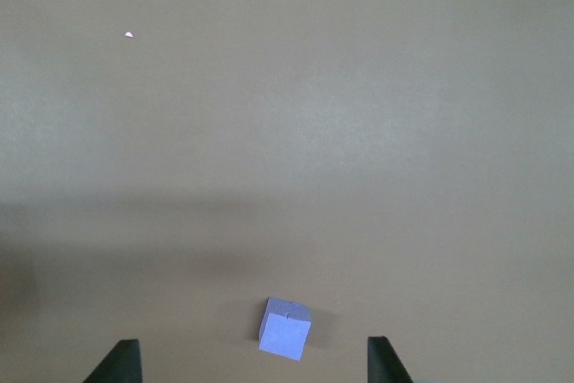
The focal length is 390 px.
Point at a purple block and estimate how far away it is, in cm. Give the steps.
Position in the image: (285, 324)
Opposite edges: (277, 354), (292, 303)
Size in the image = √((292 - 277)² + (354 - 303)²) = 53 px
Physical size ≈ 7.7 cm
Distance from the camera = focal length · physical size / size in the image = 390 · 7.7 / 53 = 56.7 cm
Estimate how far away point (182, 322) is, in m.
0.601
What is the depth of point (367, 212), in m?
0.581
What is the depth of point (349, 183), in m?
0.575
